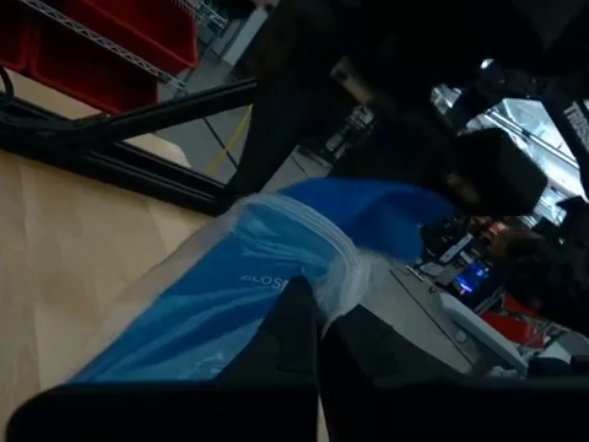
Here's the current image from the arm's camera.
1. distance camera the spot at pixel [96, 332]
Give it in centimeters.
26.8 centimeters
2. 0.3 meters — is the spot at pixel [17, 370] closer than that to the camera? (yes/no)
Yes
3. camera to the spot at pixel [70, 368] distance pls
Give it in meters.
0.234 meters
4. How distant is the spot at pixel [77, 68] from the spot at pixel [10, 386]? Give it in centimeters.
174.4 centimeters
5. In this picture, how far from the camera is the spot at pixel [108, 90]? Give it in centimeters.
171.2 centimeters
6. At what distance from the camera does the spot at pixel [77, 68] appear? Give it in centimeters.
160.5 centimeters
